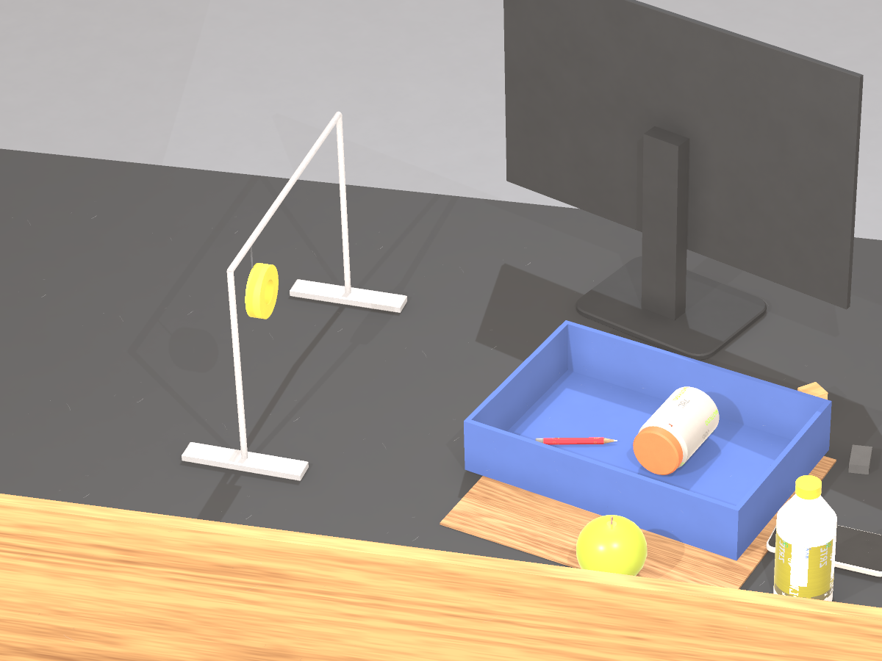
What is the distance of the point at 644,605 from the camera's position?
10.452 ft

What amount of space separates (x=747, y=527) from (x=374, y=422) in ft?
1.76

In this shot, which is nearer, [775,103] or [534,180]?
[775,103]

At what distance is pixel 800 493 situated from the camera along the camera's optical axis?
136.04 inches

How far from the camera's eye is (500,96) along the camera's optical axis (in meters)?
6.41

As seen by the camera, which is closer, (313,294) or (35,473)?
(35,473)

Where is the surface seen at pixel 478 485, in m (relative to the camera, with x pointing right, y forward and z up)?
(0.046, 3.748, -0.193)

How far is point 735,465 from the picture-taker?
12.347 ft

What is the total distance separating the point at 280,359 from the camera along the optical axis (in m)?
4.00

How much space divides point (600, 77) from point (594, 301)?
0.32 m

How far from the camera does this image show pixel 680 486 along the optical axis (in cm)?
372.9

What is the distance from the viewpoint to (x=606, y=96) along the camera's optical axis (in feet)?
13.00

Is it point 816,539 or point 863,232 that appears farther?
point 863,232

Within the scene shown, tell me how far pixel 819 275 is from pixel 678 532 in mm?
439

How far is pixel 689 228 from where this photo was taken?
3.97 m

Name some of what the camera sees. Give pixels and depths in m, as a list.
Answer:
- pencil (574, 441): 3.805 m
- bottle (805, 543): 3.467 m

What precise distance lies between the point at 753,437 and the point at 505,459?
0.33 metres

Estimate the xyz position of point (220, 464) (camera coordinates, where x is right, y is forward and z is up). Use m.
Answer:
(-0.279, 3.794, -0.169)
